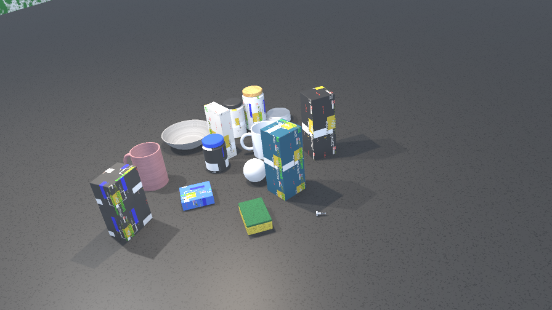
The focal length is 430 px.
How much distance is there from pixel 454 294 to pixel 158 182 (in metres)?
0.808

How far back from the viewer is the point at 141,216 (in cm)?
107.5

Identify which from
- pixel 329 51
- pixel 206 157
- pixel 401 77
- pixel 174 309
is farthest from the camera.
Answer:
pixel 329 51

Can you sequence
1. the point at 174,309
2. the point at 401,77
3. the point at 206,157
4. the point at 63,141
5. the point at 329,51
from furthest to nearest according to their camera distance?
the point at 329,51 → the point at 401,77 → the point at 63,141 → the point at 206,157 → the point at 174,309

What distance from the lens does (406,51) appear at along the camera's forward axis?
201.5 centimetres

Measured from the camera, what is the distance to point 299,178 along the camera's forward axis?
1.132m

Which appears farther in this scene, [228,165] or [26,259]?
[228,165]

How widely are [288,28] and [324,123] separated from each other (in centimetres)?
145.5

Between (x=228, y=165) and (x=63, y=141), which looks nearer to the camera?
(x=228, y=165)

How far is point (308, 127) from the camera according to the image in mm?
1251

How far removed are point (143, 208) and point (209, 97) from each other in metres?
0.778

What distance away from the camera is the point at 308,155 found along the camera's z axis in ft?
4.298

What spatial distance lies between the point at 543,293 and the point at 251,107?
0.945 meters

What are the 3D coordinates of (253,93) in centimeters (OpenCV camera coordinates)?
(-7.3, -20.2, 139.5)

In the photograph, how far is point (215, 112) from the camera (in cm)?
126.0

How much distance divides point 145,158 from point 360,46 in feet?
4.460

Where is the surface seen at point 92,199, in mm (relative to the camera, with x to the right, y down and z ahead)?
(-522, 127, 1213)

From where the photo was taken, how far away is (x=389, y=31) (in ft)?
7.570

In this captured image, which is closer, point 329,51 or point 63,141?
point 63,141

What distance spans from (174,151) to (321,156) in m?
0.490

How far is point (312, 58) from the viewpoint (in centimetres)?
204.5

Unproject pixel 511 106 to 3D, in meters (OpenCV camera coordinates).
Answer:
(0.803, -0.165, 1.457)

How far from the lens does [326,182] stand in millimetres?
1180
